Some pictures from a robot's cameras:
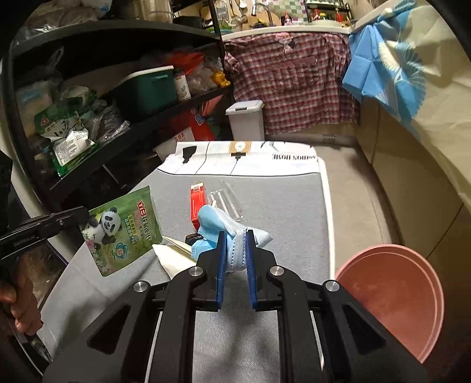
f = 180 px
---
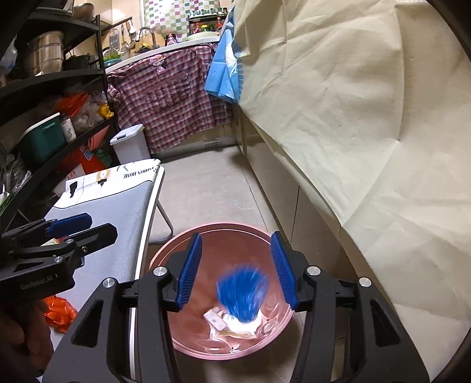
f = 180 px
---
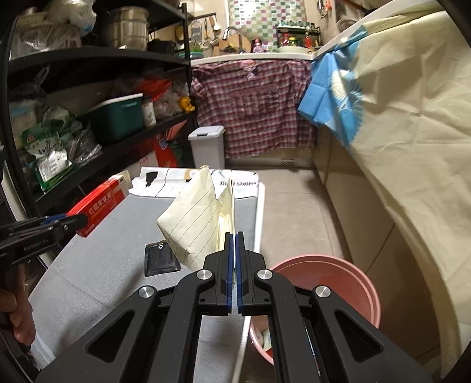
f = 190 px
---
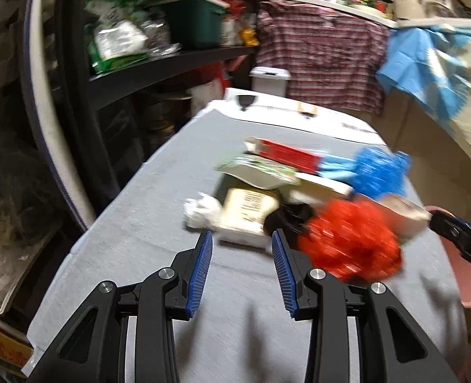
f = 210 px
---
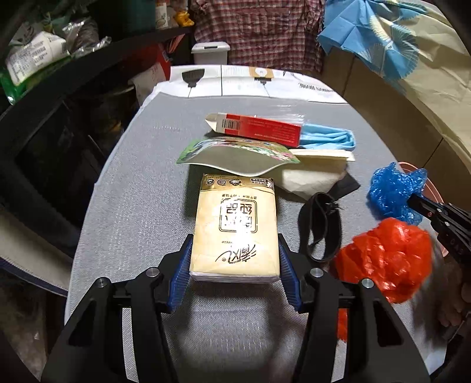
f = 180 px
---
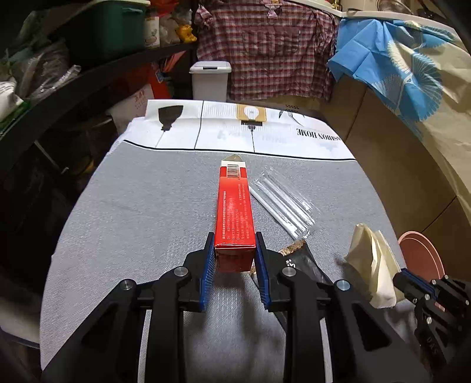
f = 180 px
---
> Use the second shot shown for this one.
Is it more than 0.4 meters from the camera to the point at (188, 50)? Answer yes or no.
yes
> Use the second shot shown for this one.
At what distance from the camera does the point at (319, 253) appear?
The distance from the camera to the point at (319, 253) is 0.303 meters.
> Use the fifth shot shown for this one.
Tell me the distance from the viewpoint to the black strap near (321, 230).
Relative to the camera, the black strap near (321, 230) sits at a depth of 0.146 meters.
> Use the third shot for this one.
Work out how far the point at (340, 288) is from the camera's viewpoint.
Along the camera's viewing axis, the point at (340, 288) is 0.325 meters out.
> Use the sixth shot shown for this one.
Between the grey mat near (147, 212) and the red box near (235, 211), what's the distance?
The red box near (235, 211) lies at a distance from the grey mat near (147, 212) of about 0.120 meters.
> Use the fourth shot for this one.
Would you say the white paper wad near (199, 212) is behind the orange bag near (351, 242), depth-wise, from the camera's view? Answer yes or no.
yes
